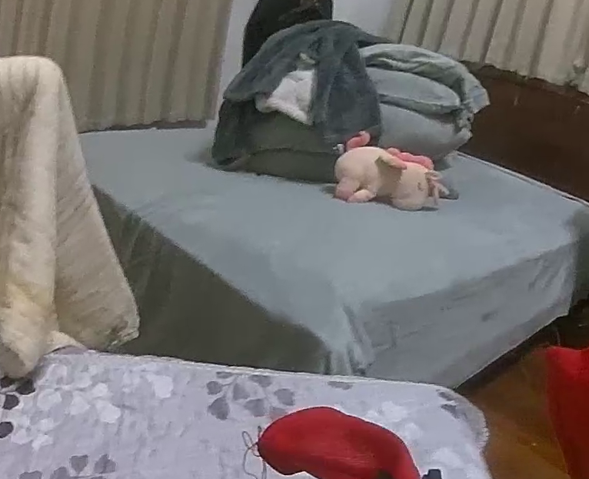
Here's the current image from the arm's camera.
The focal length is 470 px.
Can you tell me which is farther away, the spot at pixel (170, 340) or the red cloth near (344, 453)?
spot at pixel (170, 340)
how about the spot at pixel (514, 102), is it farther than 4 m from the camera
Nope.
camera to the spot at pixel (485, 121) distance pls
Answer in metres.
2.46
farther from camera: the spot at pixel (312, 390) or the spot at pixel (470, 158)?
spot at pixel (470, 158)
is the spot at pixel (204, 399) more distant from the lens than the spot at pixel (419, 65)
Nope.
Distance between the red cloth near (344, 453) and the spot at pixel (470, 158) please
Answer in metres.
2.45
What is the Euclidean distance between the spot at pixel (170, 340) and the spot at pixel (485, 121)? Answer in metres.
2.15
